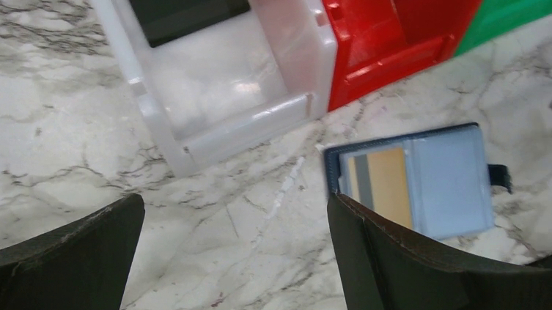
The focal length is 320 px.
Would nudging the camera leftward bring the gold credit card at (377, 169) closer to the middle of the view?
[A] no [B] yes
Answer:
[A] no
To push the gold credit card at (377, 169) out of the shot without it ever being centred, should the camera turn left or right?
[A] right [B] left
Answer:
[B] left
